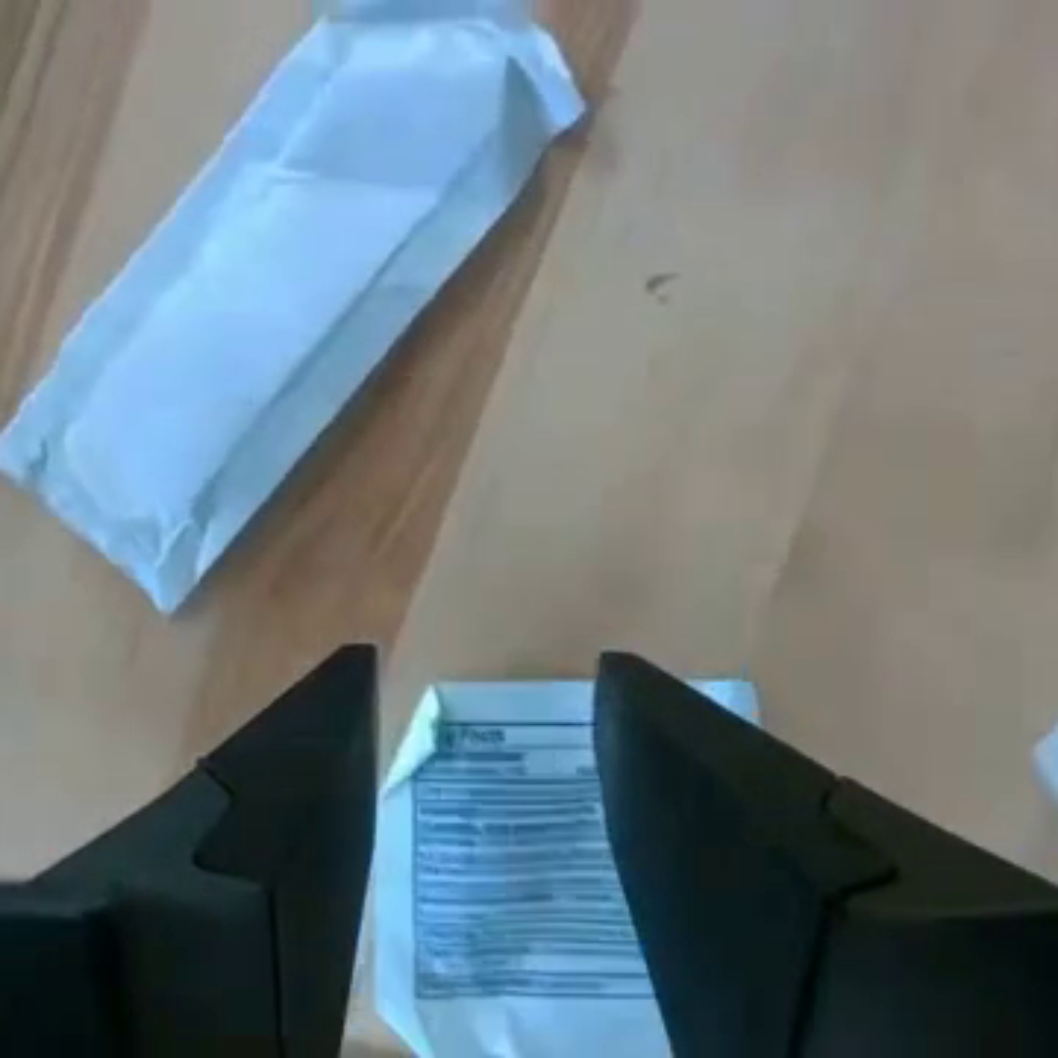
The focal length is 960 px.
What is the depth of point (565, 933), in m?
0.123
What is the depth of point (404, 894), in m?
0.124
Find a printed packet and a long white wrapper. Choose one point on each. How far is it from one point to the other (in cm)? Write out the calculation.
Printed packet: pixel (498, 768), depth ≈ 12.3 cm
Long white wrapper: pixel (280, 295), depth ≈ 11.9 cm
Gap in the image plane ≈ 6.6 cm
Depth gap = 12.3 - 11.9 = 0.4 cm
Distance = √(gap in the image plane² + depth gap²) = √(6.6² + 0.4²) = 6.6 cm
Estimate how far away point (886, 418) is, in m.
0.121
